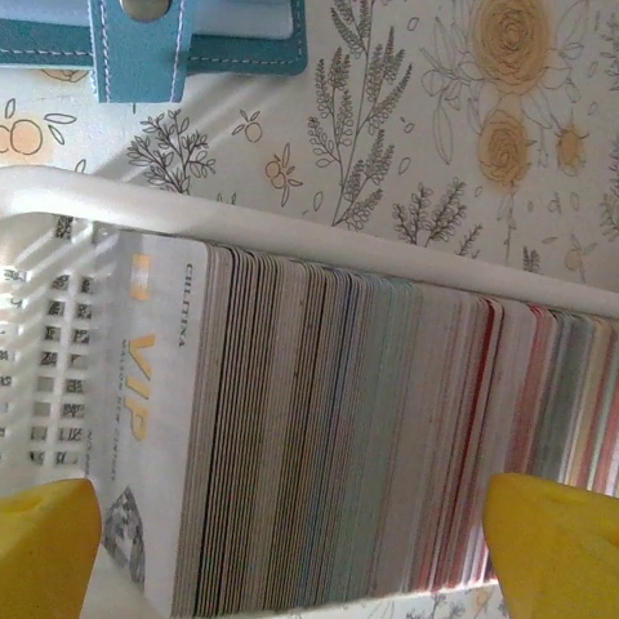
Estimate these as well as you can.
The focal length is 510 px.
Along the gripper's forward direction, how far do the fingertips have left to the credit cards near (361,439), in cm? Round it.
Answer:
I'd say 3 centimetres.
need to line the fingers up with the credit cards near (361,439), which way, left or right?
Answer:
I'm going with right.
